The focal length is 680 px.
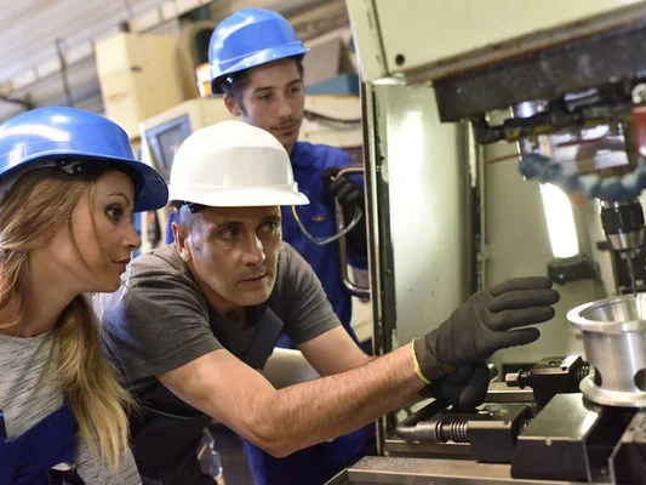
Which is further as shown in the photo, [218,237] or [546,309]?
[218,237]

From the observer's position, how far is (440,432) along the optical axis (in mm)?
961

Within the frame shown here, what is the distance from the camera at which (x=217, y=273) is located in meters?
1.29

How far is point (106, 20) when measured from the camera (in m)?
3.67

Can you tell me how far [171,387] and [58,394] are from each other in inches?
7.3

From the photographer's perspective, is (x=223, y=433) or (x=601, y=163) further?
(x=223, y=433)

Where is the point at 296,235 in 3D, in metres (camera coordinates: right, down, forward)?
(-0.07, -0.02, 1.82)

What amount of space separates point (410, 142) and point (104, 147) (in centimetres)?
58

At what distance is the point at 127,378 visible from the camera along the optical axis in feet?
4.01

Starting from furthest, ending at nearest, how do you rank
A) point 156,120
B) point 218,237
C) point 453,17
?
point 156,120
point 218,237
point 453,17

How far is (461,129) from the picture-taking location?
1581 millimetres

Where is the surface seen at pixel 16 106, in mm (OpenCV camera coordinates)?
(-2150, -956, 4733)

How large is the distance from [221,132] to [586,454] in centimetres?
84

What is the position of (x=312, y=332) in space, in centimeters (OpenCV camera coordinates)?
(-2, 20, 150)

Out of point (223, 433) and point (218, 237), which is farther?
point (223, 433)

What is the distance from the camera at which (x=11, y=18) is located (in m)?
3.74

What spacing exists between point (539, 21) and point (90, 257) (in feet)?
2.48

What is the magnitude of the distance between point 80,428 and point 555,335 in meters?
0.99

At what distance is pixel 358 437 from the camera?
1613 mm

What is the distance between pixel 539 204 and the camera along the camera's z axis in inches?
60.7

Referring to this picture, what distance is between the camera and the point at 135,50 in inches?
117

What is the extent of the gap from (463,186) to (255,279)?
1.89 feet

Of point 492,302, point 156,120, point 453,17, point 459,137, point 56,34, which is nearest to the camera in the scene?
point 453,17
